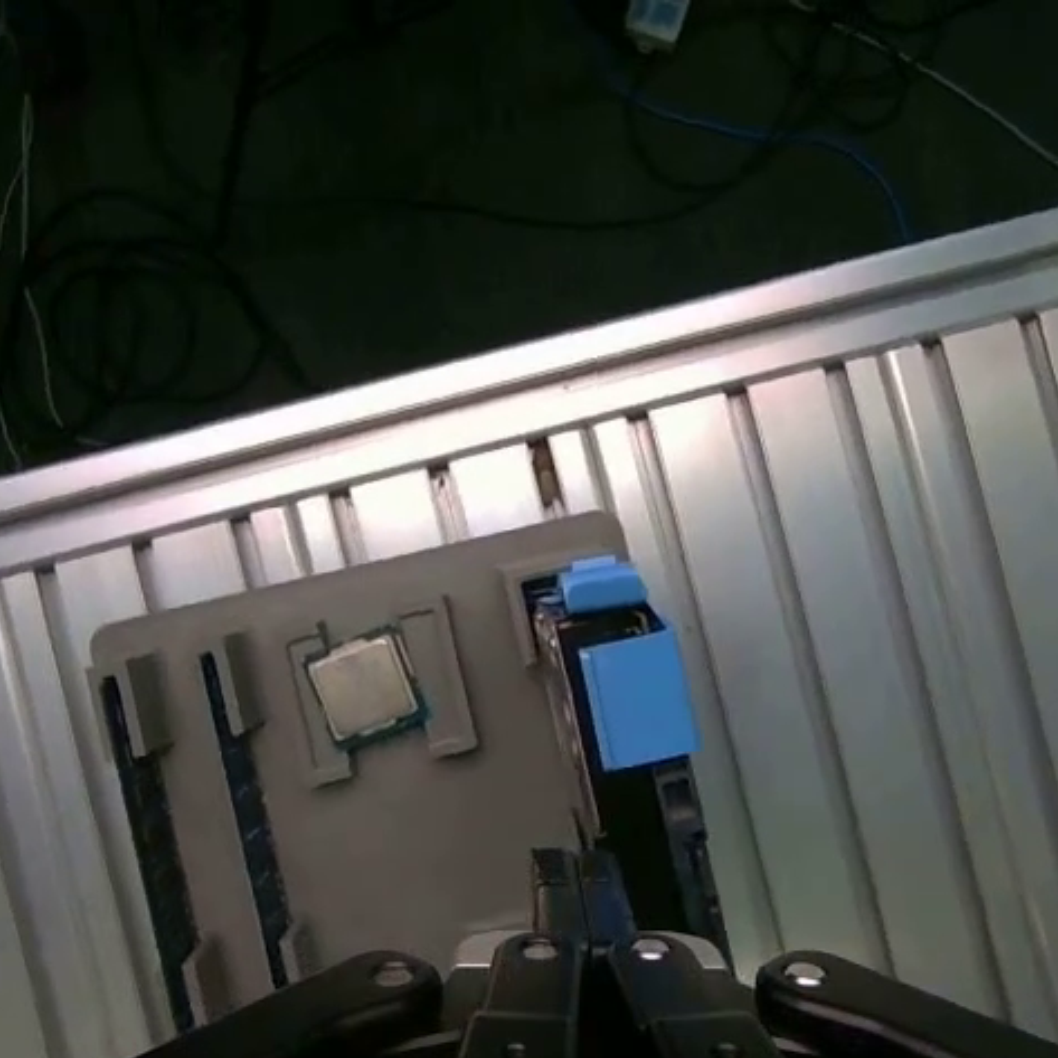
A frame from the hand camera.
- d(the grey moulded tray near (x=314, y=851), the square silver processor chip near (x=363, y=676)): 7.2 centimetres.
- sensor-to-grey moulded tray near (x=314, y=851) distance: 33.4 centimetres.
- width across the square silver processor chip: 3.4 centimetres.
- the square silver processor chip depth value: 32.3 centimetres.
